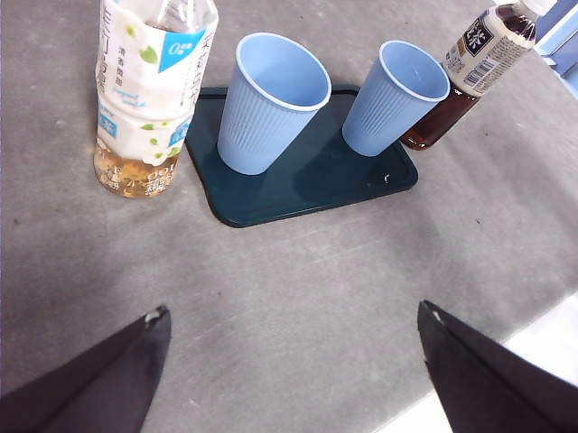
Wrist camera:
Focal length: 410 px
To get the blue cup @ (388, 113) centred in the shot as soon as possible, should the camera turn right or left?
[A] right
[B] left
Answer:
A
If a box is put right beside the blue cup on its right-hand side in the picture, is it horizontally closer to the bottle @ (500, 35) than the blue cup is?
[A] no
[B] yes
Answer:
B
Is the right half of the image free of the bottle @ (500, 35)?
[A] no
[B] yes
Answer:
A
